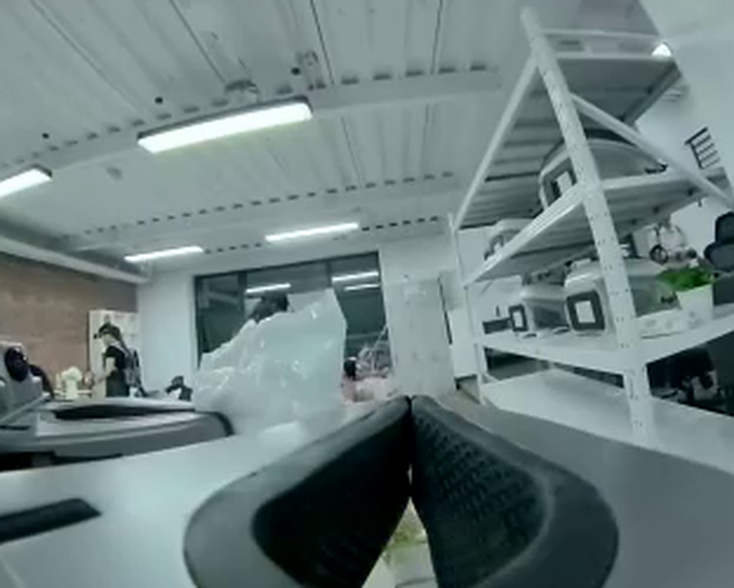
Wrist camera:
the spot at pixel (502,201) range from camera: 78.4in
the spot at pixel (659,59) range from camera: 29.7in
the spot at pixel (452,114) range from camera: 106.4in
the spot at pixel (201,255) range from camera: 196.0in
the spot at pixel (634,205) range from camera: 38.0in
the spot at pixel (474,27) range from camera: 68.1in
